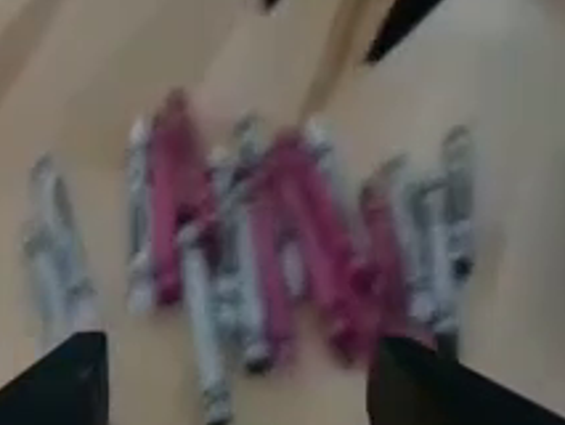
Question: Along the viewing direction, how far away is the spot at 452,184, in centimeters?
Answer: roughly 35.8 centimeters

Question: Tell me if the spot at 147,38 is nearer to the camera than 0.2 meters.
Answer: no

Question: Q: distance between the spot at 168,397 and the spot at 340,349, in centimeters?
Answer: roughly 6.2 centimeters

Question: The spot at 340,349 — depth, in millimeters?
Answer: roughly 298 millimeters

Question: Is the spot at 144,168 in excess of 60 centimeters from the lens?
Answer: no

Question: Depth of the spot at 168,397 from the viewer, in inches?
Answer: roughly 10.8 inches

